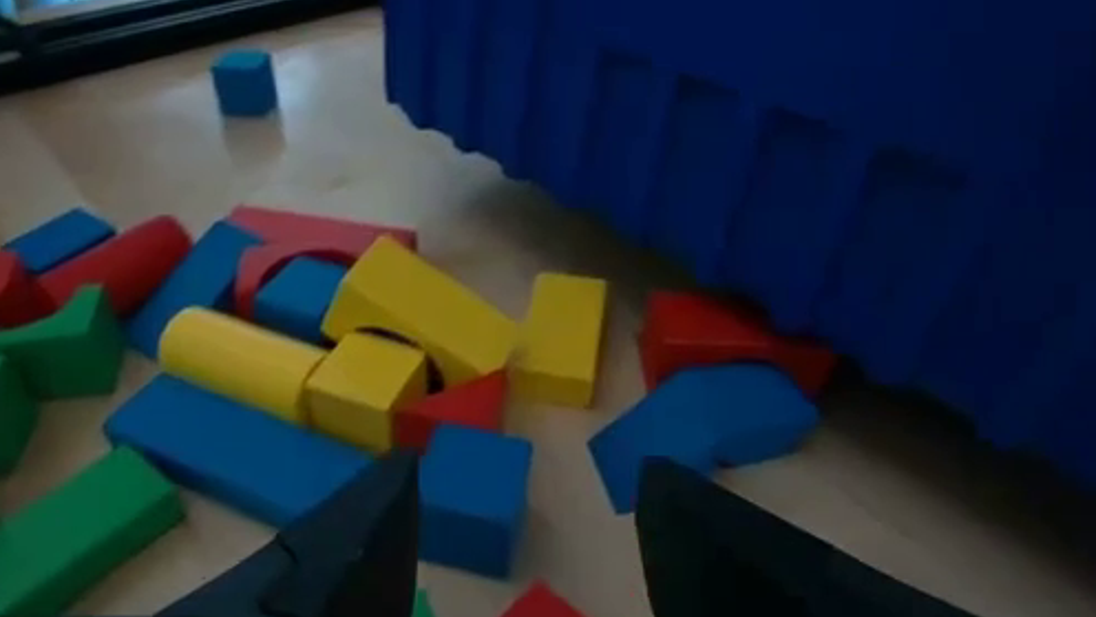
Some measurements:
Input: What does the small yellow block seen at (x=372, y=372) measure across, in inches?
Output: 1.3in.
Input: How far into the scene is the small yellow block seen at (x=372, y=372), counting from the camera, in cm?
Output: 23.3cm.
